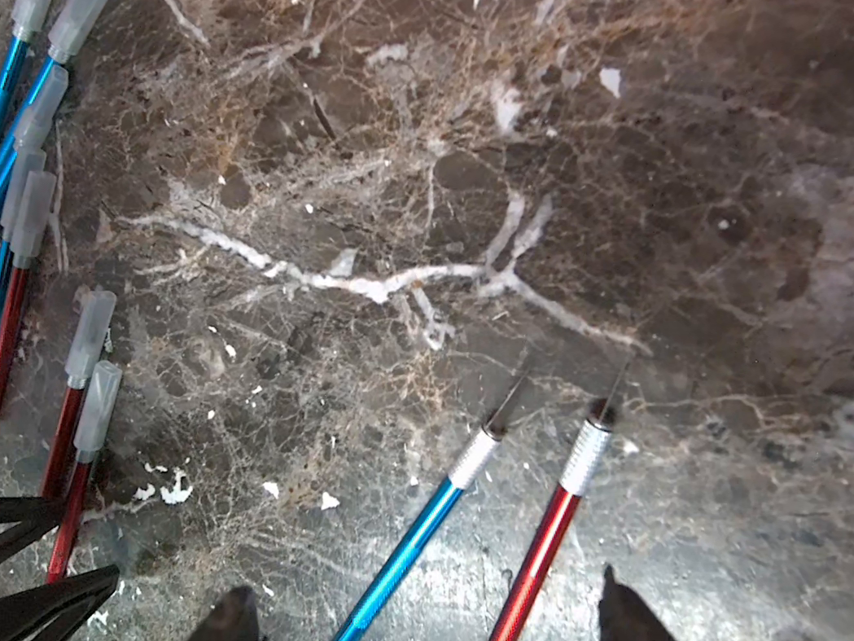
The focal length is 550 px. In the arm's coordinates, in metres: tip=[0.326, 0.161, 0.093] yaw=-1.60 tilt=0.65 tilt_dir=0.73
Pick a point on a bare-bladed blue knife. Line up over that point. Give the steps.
Bare-bladed blue knife: pixel (392, 567)
Where the gripper would land: (550, 474)
Error right in the image ≈ -0.053 m
Error up in the image ≈ -0.037 m
Image right, in the arm's axes = (cos(yaw), sin(yaw)) = (cos(-1.60), sin(-1.60)) = (-0.029, -1.000)
Image up, in the arm's axes = (-sin(yaw), cos(yaw)) = (1.000, -0.029)
Move = error right * image right + error up * image up = -0.053 * (-0.029, -1.000) + (-0.037) * (1.000, -0.029) = (-0.035, 0.054) m
New position = tip + move = (0.326, 0.161) + (-0.035, 0.054) = (0.291, 0.215) m
Distance to move = sqrt((-0.035)^2 + 0.054^2) = 0.064 m
Lined up to begin with (within 0.02 m)? 0.064 >= 0.02, so no
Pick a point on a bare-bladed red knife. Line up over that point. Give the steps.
Bare-bladed red knife: pixel (529, 575)
Where the gripper would land: (550, 474)
Error right in the image ≈ -0.005 m
Error up in the image ≈ -0.027 m
Image right, in the arm's axes = (cos(yaw), sin(yaw)) = (cos(-1.60), sin(-1.60)) = (-0.029, -1.000)
Image up, in the arm's axes = (-sin(yaw), cos(yaw)) = (1.000, -0.029)
Move = error right * image right + error up * image up = -0.005 * (-0.029, -1.000) + (-0.027) * (1.000, -0.029) = (-0.027, 0.006) m
New position = tip + move = (0.326, 0.161) + (-0.027, 0.006) = (0.299, 0.167) m
Distance to move = sqrt((-0.027)^2 + 0.006^2) = 0.028 m
Lined up to begin with (within 0.02 m)? 0.028 >= 0.02, so no
